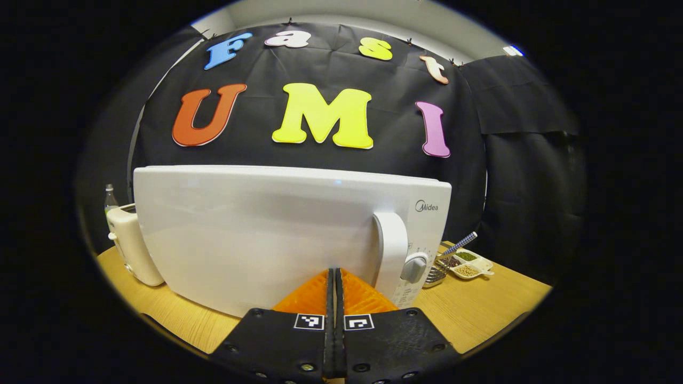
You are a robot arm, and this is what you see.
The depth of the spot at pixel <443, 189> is 14.6cm.
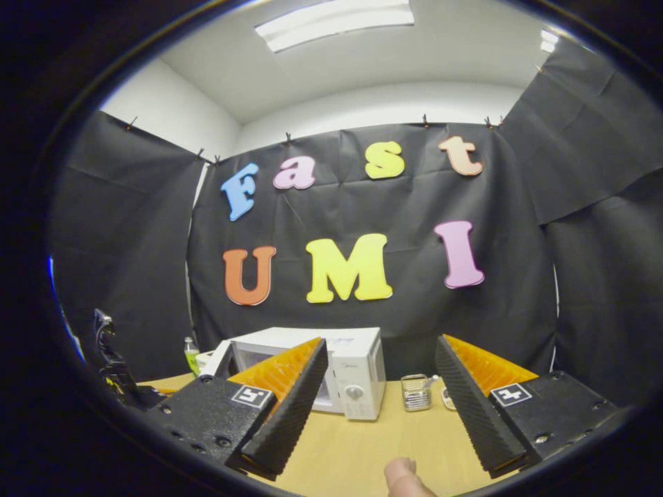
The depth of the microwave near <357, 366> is 41.6cm.
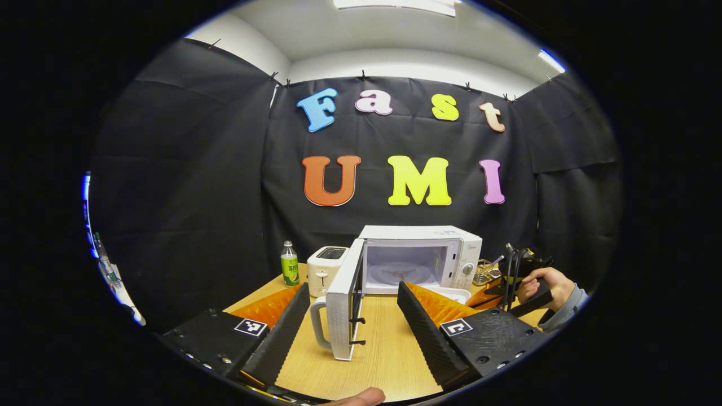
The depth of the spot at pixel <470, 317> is 6.8cm.
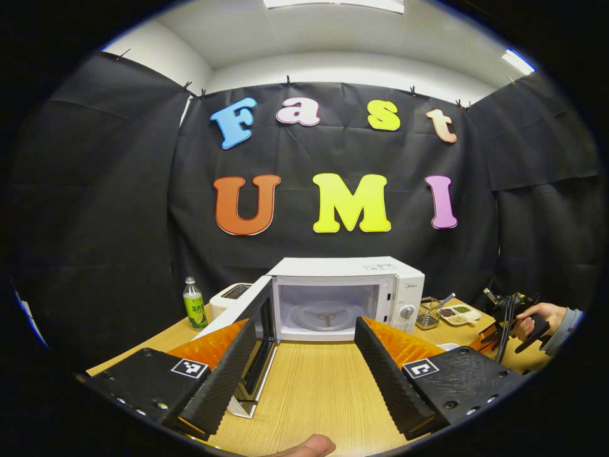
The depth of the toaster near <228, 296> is 50.0cm.
